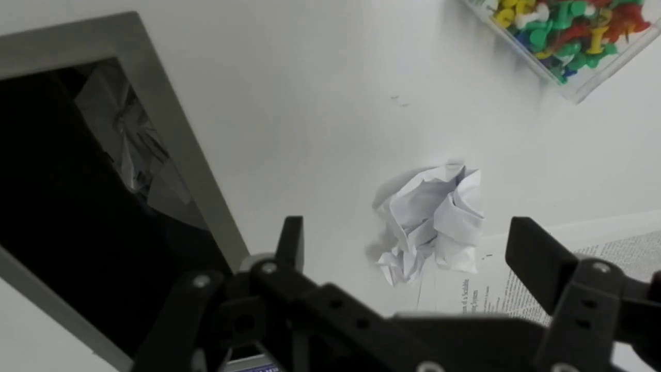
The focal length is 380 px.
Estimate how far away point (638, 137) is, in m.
0.261
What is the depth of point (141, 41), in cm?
17.4
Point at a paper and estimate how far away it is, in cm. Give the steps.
Location: (432, 216)
Opposite edges: (387, 225), (483, 218)
Apparent size = √((483 − 387)² + (225 − 218)²) = 96 px
Real size ≈ 6.9 cm
Distance = focal length × real size / apparent size = 380 × 6.9 / 96 = 27.3 cm
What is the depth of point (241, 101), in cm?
20.1
